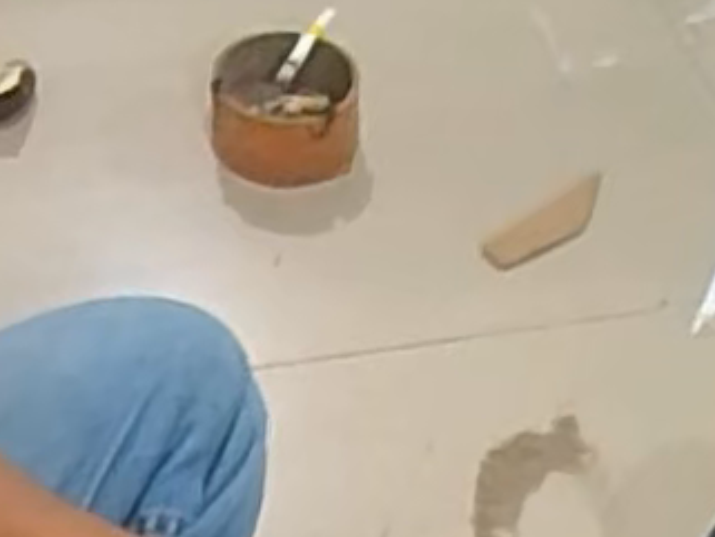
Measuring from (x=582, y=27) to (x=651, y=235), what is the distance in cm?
16.7

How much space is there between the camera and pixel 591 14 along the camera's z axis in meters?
0.909

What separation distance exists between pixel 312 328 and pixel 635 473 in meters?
0.174

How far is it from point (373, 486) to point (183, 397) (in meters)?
0.157

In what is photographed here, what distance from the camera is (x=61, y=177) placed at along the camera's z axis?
2.674 feet

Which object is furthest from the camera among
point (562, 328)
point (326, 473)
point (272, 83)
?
point (272, 83)

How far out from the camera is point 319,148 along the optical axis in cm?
79.7

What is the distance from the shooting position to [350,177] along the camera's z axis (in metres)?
0.832

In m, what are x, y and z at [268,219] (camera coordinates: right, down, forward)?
(-0.049, -0.027, 0.785)

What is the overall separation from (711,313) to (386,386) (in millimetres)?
177

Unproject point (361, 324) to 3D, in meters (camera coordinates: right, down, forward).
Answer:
(0.002, 0.028, 0.729)

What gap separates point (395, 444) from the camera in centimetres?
67.7

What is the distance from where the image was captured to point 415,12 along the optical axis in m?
0.944

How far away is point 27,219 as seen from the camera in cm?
79.5

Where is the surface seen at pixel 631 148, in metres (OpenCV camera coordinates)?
(0.158, -0.069, 0.844)

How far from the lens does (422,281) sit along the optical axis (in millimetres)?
749

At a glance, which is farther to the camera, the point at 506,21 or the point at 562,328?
the point at 506,21

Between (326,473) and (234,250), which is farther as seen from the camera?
(234,250)

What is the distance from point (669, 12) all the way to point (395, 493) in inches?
16.91

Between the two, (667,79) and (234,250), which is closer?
(234,250)

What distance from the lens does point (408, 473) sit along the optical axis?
0.665 m

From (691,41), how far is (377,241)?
10.95 inches

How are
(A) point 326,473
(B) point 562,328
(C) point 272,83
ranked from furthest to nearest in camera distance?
(C) point 272,83, (B) point 562,328, (A) point 326,473
